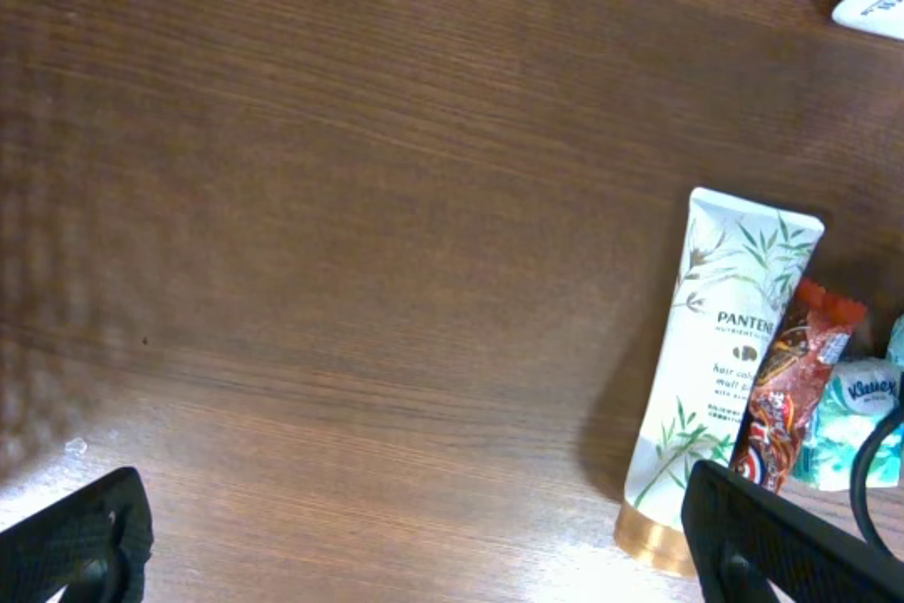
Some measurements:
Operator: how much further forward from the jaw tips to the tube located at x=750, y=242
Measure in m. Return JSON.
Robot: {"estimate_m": 0.210}
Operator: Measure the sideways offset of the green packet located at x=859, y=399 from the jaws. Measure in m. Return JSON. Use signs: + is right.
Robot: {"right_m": 0.248}
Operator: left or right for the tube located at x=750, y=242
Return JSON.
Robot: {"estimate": "right"}
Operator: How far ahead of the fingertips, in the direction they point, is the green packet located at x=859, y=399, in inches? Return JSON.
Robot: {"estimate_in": 7.0}
